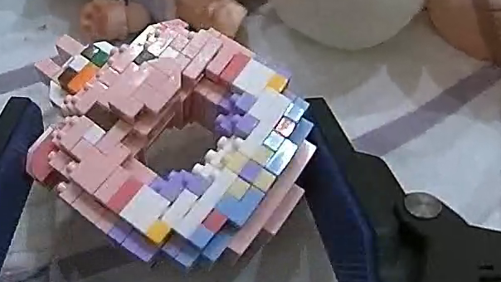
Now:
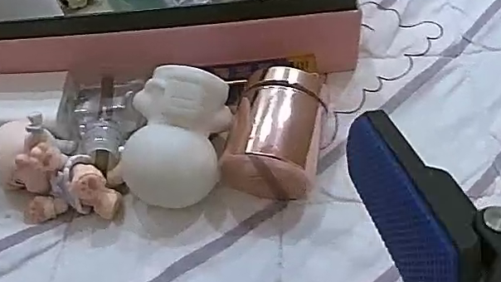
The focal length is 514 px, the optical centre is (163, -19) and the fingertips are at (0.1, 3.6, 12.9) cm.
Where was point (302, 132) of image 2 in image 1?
out of view
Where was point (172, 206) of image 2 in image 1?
[337, 42]
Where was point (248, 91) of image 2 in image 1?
out of view
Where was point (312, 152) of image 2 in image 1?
out of view
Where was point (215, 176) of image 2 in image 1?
out of view
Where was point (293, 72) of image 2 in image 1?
out of view
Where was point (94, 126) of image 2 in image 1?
out of view
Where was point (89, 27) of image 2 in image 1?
out of view
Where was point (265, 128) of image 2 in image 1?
out of view
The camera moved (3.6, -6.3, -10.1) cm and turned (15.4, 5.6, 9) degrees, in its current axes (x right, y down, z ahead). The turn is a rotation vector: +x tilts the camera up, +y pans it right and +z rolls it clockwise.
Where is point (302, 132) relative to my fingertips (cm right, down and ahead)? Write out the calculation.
In image 1: out of view, so can't triangulate
Depth ≈ 21.7 cm
Right of the camera ≈ 6.2 cm
Down from the camera ≈ 6.7 cm
Offset = (right, down, depth) - fingertips = (6.2, 6.7, 21.7) - (0.1, 3.6, 12.9) = (6.1, 3.1, 8.8) cm
Would closing now pinch that exact spot? no
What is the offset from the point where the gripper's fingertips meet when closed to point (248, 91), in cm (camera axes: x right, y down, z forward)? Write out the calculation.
In image 1: out of view, so can't triangulate
Depth ≈ 24.7 cm
Right of the camera ≈ 4.2 cm
Down from the camera ≈ 5.4 cm
Offset = (right, down, depth) - fingertips = (4.2, 5.4, 24.7) - (0.1, 3.6, 12.9) = (4.1, 1.8, 11.8) cm
Would closing now pinch that exact spot? no
